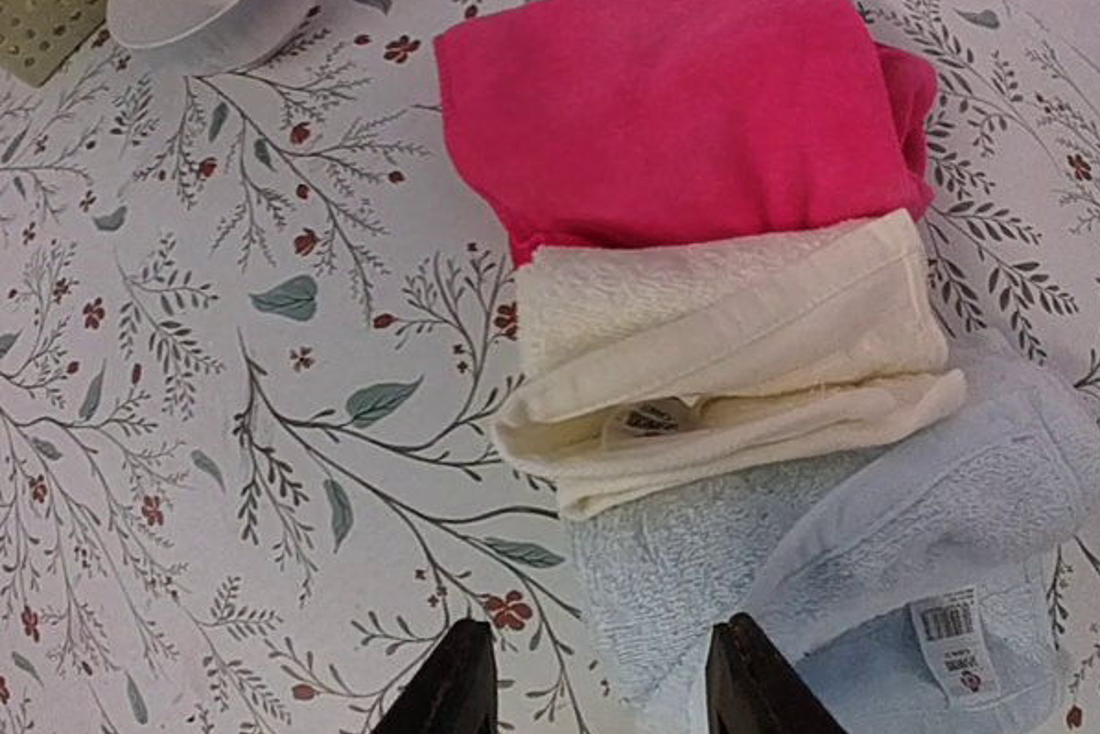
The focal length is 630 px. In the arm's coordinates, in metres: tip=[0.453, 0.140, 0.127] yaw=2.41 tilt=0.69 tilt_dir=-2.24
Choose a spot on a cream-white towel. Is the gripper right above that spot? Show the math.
Cream-white towel: pixel (682, 364)
Spot straight below the gripper: (610, 586)
Error right in the picture: about 0.020 m
Error up in the picture: about 0.057 m
Picture right, in the arm's axes = (cos(yaw), sin(yaw)) = (cos(2.41), sin(2.41)) = (-0.744, 0.668)
Picture up, in the arm's axes = (-sin(yaw), cos(yaw)) = (-0.668, -0.744)
Move = error right * picture right + error up * picture up = 0.020 * (-0.744, 0.668) + 0.057 * (-0.668, -0.744) = (-0.053, -0.029) m
Goal = tip + move = (0.453, 0.140) + (-0.053, -0.029) = (0.400, 0.111) m
Length of the move = sqrt((-0.053)^2 + (-0.029)^2) = 0.060 m
Lined up (within 0.02 m)? 0.060 >= 0.02, so no
